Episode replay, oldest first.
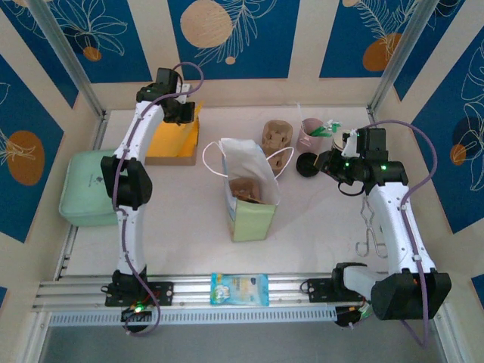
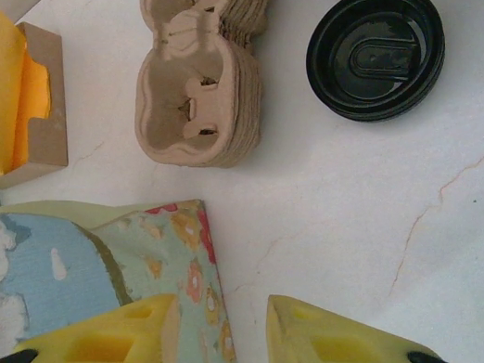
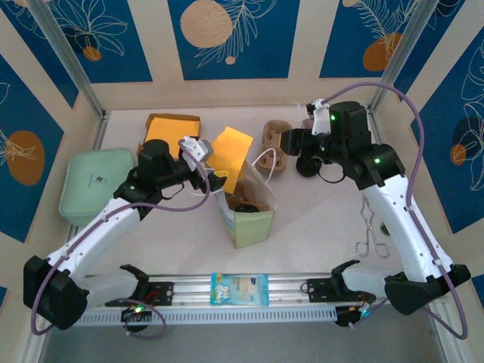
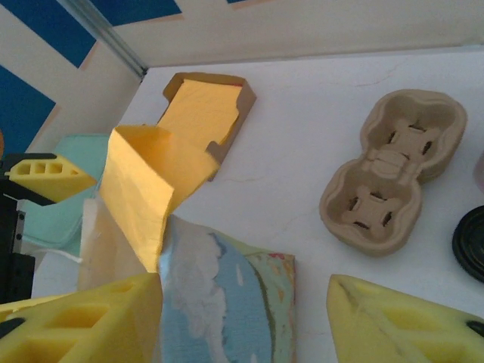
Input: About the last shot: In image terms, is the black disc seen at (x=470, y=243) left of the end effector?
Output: No.
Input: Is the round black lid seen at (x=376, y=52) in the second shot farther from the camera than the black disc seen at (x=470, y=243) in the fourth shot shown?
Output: No.
